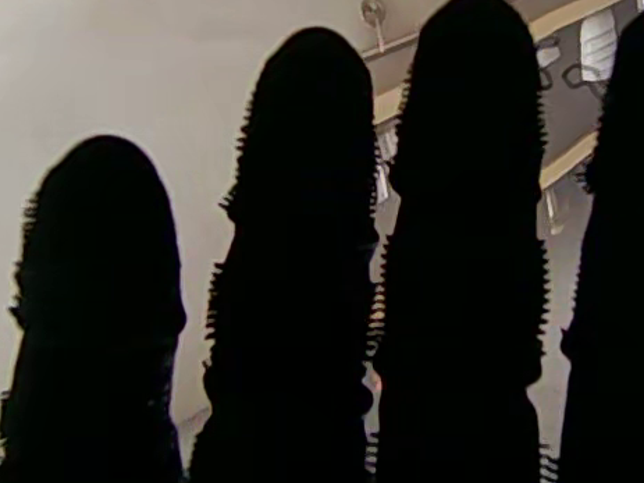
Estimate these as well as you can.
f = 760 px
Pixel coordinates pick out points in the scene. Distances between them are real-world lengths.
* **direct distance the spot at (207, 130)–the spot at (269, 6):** 5.0 in
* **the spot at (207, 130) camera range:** 27.0 in
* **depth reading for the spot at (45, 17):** 23.7 in
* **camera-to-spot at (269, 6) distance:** 27.5 in
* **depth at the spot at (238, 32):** 27.1 in
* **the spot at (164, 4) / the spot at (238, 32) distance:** 2.7 in
